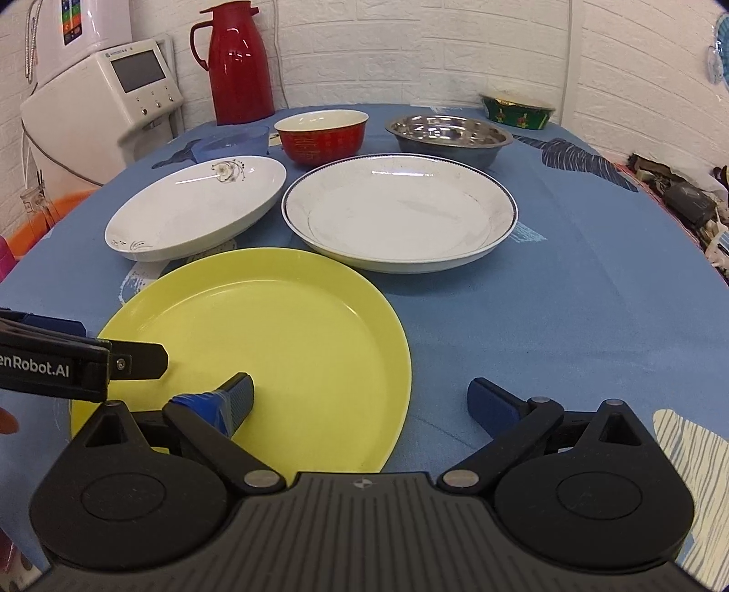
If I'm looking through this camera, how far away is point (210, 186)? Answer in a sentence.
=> It's about 0.329 metres away.
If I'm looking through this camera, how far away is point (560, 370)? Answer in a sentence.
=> It's about 0.161 metres away.
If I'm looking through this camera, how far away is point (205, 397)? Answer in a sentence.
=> It's about 0.098 metres away.
